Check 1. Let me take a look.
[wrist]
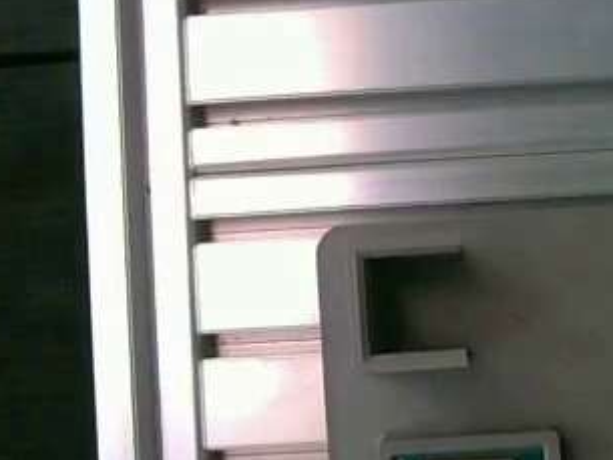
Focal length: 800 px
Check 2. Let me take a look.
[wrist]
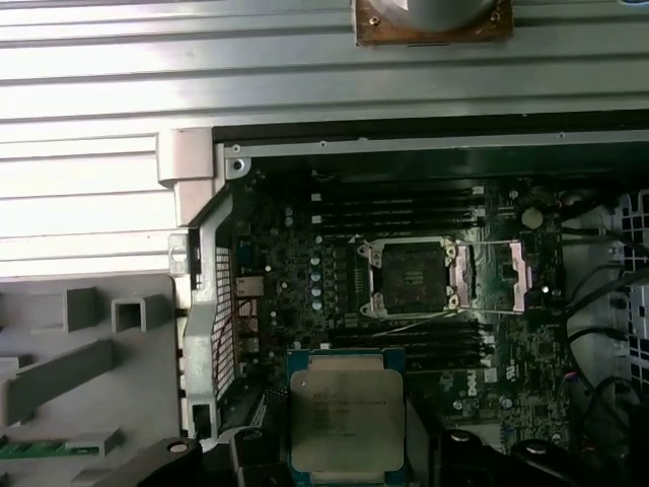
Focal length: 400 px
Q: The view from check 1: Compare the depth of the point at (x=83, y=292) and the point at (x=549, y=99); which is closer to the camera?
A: point at (x=549, y=99)
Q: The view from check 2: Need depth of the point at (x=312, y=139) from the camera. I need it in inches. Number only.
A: 9.1
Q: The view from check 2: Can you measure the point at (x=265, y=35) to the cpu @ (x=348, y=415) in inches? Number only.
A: 15.1
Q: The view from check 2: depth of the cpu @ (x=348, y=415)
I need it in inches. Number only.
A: 5.9
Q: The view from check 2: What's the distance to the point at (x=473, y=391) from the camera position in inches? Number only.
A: 14.7
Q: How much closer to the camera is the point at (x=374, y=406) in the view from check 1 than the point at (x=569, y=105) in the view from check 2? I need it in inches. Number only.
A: 5.6
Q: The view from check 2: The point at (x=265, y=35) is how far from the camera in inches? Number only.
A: 16.0
